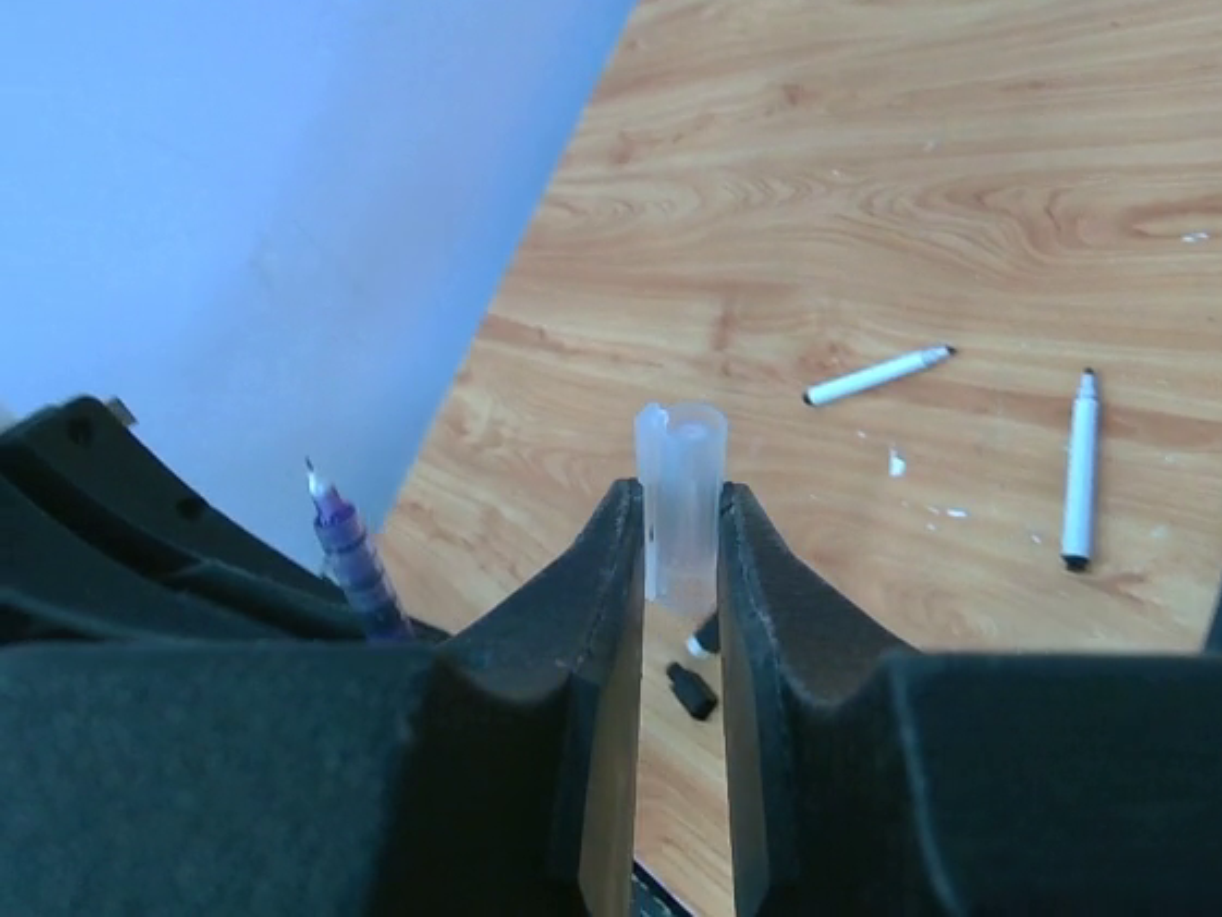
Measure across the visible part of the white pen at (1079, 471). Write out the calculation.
Physical span ≈ 8.4 cm
Endpoints: (1075, 571), (1085, 371)
Span in the image = √((1085 - 1075)² + (571 - 371)²) = 200 px
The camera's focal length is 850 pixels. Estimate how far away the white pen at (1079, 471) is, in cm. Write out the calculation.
Distance = focal length · physical span / span in the image = 850 · 8.4 / 200 = 35.7 cm
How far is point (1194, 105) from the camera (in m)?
0.376
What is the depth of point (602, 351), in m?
0.618
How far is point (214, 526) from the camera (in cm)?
21.5
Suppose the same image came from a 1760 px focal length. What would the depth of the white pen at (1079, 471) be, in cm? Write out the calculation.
Distance = focal length · physical span / span in the image = 1760 · 8.4 / 200 = 73.9 cm
